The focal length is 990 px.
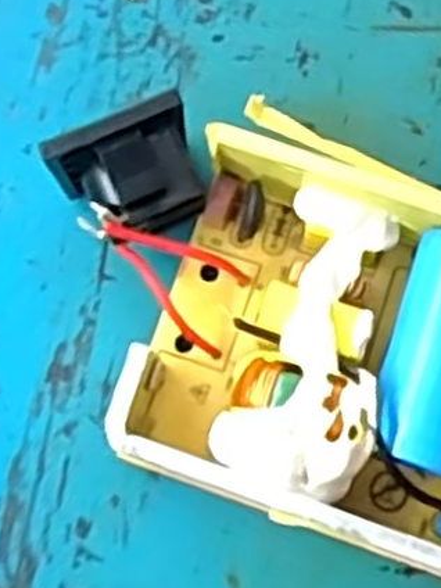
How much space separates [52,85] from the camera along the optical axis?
0.193m

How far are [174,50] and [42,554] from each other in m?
0.095

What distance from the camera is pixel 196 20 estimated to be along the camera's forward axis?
192mm

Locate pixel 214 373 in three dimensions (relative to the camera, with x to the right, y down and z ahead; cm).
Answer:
(-0.1, 1.4, 17.8)

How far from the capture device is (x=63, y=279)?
18.6cm

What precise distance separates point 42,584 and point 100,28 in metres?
0.103

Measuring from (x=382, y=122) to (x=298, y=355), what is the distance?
5.4 centimetres

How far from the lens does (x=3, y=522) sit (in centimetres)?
18.2

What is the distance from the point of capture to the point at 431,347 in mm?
159

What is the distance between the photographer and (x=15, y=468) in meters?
0.183

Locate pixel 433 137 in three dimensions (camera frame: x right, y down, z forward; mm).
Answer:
(41, -30, 185)

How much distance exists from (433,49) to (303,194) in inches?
1.78

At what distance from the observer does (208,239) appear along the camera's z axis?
7.14 inches

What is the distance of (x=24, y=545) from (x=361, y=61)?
0.107 meters

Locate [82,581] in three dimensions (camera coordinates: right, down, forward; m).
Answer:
(-0.023, 0.048, 0.180)

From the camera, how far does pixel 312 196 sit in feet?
0.551

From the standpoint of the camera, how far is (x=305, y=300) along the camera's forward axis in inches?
6.45
